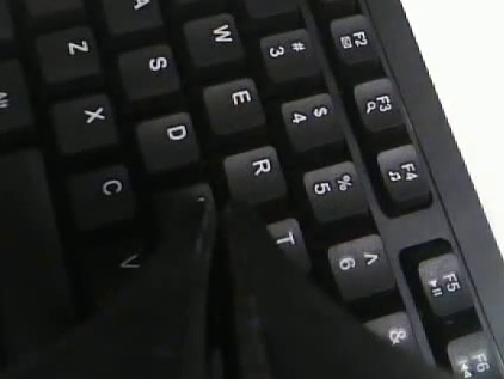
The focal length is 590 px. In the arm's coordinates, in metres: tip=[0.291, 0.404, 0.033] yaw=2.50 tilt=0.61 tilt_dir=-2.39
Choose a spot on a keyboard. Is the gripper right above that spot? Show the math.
Keyboard: pixel (111, 41)
Going straight down, the gripper lands at: (200, 272)
Gap right in the picture: about -0.025 m
Gap up in the picture: about 0.059 m
Picture right, in the arm's axes = (cos(yaw), sin(yaw)) = (cos(2.50), sin(2.50)) = (-0.801, 0.598)
Picture up, in the arm's axes = (-sin(yaw), cos(yaw)) = (-0.598, -0.801)
Move = gap right * picture right + gap up * picture up = -0.025 * (-0.801, 0.598) + 0.059 * (-0.598, -0.801) = (-0.015, -0.062) m
Target = tip + move = (0.291, 0.404) + (-0.015, -0.062) = (0.276, 0.342) m
Length of the move = sqrt((-0.015)^2 + (-0.062)^2) = 0.064 m
Lined up (within 0.02 m)? 0.064 >= 0.02, so no
